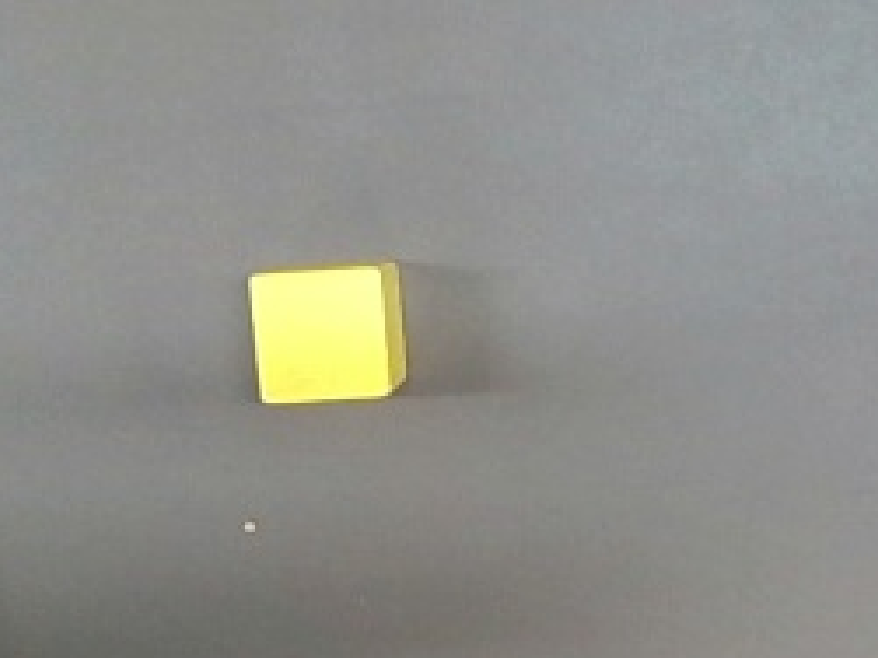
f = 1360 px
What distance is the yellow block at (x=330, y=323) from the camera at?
50.1 centimetres
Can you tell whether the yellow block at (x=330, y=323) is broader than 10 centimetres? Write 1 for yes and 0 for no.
0
